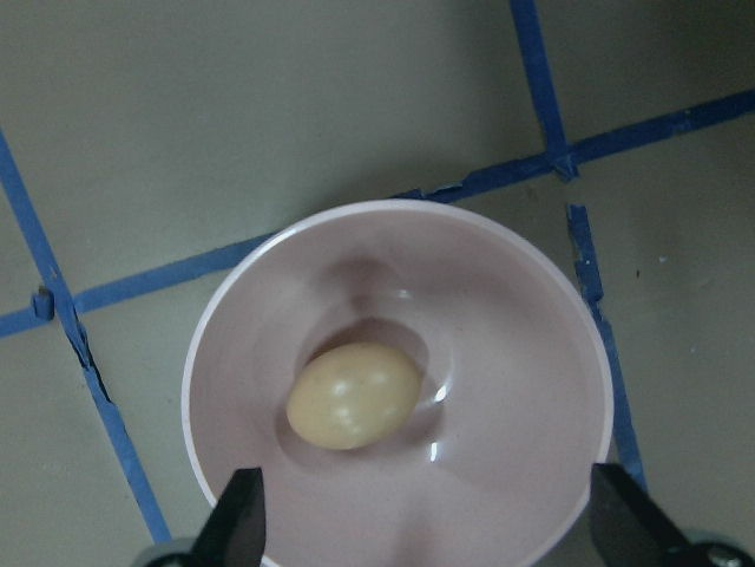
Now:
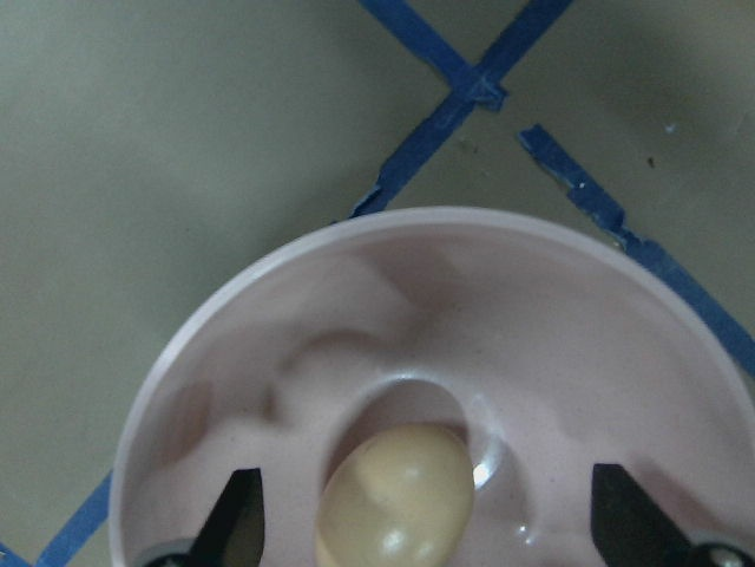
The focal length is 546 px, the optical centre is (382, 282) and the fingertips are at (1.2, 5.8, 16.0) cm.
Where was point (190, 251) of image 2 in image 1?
[315, 149]
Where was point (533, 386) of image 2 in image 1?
[482, 370]
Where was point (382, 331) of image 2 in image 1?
[408, 280]
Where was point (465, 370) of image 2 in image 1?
[444, 336]
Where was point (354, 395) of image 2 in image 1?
[365, 309]
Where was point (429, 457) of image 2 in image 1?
[396, 375]
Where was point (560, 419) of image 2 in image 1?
[486, 400]
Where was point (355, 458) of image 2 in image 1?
[346, 349]
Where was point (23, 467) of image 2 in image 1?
[116, 224]
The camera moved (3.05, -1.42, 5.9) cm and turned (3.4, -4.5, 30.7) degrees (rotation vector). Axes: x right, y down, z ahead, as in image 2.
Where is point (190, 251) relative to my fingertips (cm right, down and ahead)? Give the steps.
In image 1: (315, 149)
Lens distortion: small
Corrected for the turn = (315, 149) rotated by (-3.4, 4.5, -30.7) degrees = (308, 223)
Parallax in x = 308 - 190 = 118 px
Pixels from centre = 308 - 382 = -74 px
Depth = (focal length × move right - pixels from centre × move ahead) / parallax = (546 × 3.05 - (-74) × 5.9) / 118 = (1665.3 - (-436.6)) / 118 = 2101.9 / 118 = 17.8 cm
Right of the camera = (x - centre x) × depth / focal length = (190 - 382) × 17.8 / 546 = -6.3 cm
Down from the camera = (y - centre y) × depth / focal length = (251 - 282) × 17.8 / 546 = -1.0 cm
Offset = (right, down, depth) - fingertips = (-6.3, -1.0, 17.8) - (1.2, 5.8, 16.0) = (-7.5, -6.8, 1.8) cm
Between the fingers? no
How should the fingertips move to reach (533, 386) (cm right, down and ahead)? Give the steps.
In image 1: (482, 370)
Lens distortion: small
Corrected for the turn = (482, 370) rotated by (-3.4, 4.5, -30.7) degrees = (567, 327)
Parallax in y = 327 - 386 = -59 px
Pixels from centre = 327 - 282 = 45 px
Depth = (focal length × move down - pixels from centre × move ahead) / parallax = (546 × (-1.42) - 45 × 5.9) / (-59) = (-775.32 - 265.5) / (-59) = -1040.82 / (-59) = 17.6 cm
Right of the camera = (x - centre x) × depth / focal length = (533 - 382) × 17.6 / 546 = 4.9 cm
Down from the camera = (y - centre y) × depth / focal length = (386 - 282) × 17.6 / 546 = 3.4 cm
Offset = (right, down, depth) - fingertips = (4.9, 3.4, 17.6) - (1.2, 5.8, 16.0) = (3.7, -2.4, 1.6) cm
Between the fingers? no
